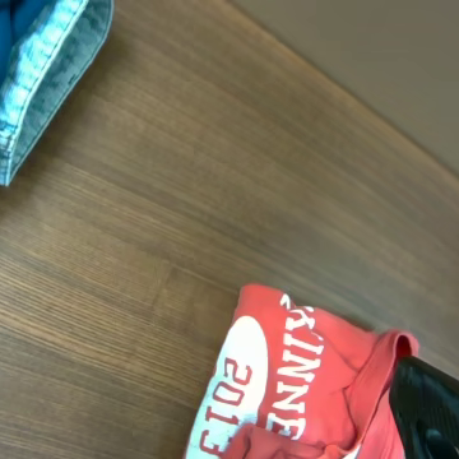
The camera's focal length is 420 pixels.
1. Needed: the hand-frame displacement taking the fingertips to the red cloth located at (x=293, y=406).
Right: 3 inches / down: 8 inches / forward: 7 inches
